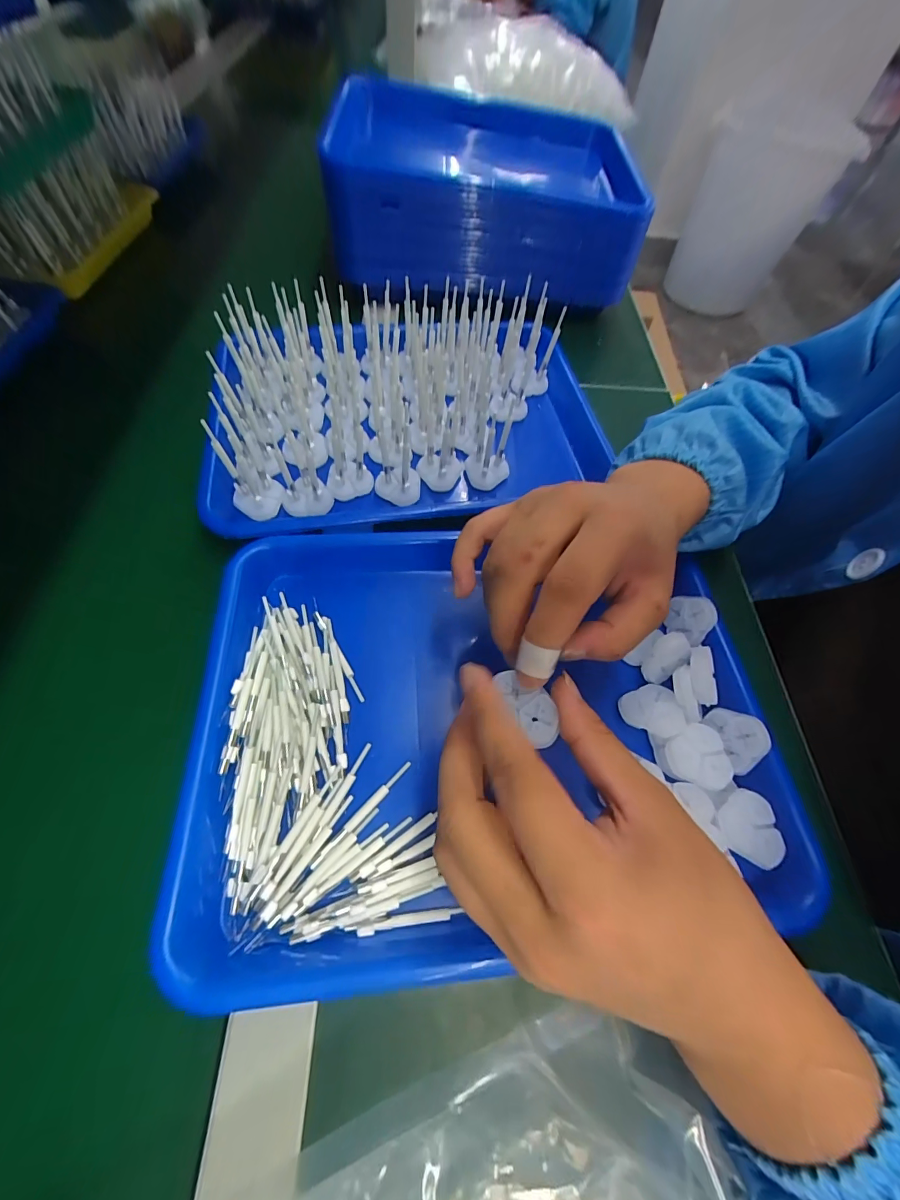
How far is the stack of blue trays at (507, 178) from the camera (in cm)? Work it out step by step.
Opposite edges: (319, 163), (647, 230)
Actual span ≈ 40.6 cm
Span in the image = √((647 - 319)² + (230 - 163)²) = 335 px
Focal length ≈ 420 px
Depth = focal length · actual span / span in the image = 420 · 40.6 / 335 = 50.9 cm
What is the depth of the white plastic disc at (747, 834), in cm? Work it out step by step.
Opposite edges: (731, 791), (772, 869)
Actual span ≈ 4.9 cm
Span in the image = √((772 - 731)² + (869 - 791)²) = 88 px
Depth = focal length · actual span / span in the image = 420 · 4.9 / 88 = 23.4 cm
